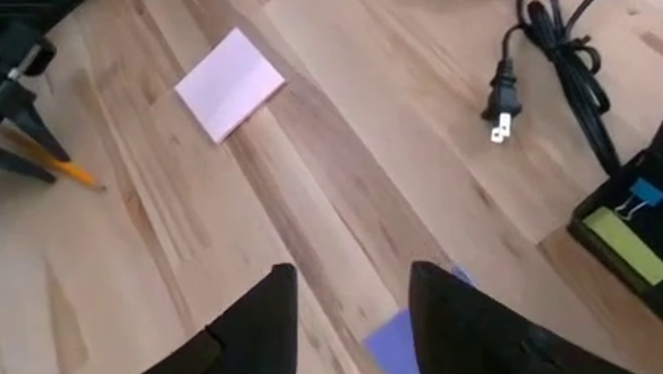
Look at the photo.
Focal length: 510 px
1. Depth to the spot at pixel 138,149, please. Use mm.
447 mm.
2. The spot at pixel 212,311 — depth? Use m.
0.372 m.
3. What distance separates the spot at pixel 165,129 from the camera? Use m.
0.445 m.
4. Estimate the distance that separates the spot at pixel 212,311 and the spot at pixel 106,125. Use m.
0.216 m.
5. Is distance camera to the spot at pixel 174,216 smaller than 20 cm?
No.
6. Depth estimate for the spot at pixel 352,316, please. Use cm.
33.8 cm.
